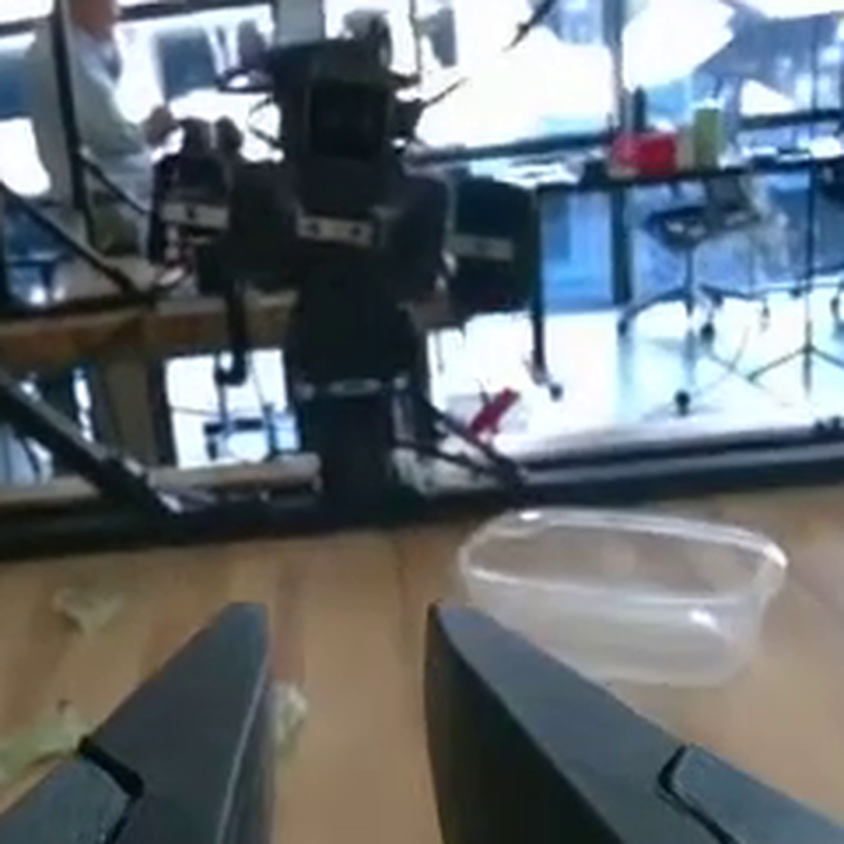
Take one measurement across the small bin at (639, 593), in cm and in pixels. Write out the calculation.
Physical size ≈ 13.4 cm
Opposite edges: (469, 592), (770, 605)
Size in the image = √((770 - 469)² + (605 - 592)²) = 301 px
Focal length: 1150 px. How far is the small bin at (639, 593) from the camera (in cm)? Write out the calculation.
Distance from the camera = focal length × physical size / size in the image = 1150 × 13.4 / 301 = 51.2 cm
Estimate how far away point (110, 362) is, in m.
1.775
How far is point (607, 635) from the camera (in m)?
0.518
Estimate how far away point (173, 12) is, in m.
4.146
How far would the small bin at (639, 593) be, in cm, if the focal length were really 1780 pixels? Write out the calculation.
Distance from the camera = focal length × physical size / size in the image = 1780 × 13.4 / 301 = 79.2 cm
